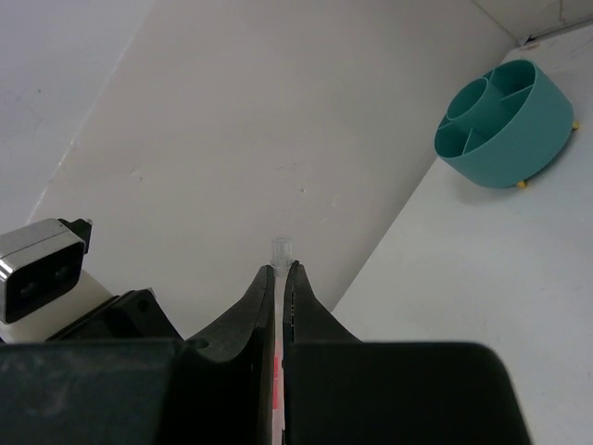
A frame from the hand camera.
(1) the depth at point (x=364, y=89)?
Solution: 66.0 cm.
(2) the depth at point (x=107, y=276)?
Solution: 65.2 cm.
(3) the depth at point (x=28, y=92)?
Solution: 58.0 cm.
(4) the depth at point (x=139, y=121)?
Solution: 61.0 cm.
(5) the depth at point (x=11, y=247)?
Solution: 17.2 cm.
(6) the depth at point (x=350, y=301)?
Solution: 66.7 cm.
